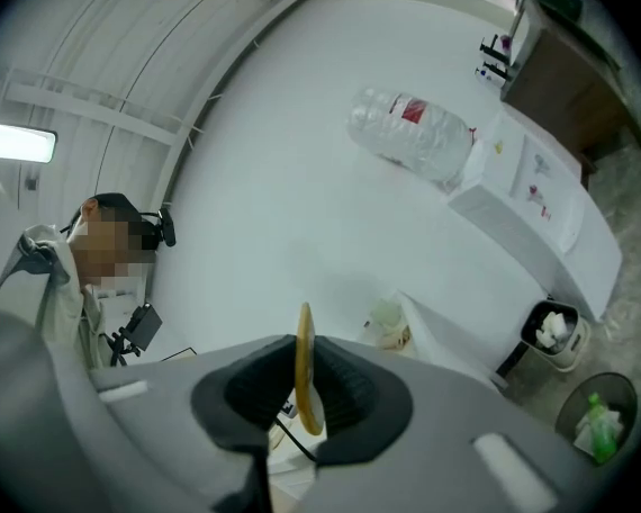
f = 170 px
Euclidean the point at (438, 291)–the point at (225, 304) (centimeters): 119.4
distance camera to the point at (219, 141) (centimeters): 98.8
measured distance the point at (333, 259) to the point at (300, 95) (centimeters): 98.9
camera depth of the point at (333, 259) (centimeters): 76.8
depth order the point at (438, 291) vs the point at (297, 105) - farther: point at (297, 105)
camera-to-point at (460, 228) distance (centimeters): 59.2
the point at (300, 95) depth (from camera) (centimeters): 77.2
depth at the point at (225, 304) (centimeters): 101.1
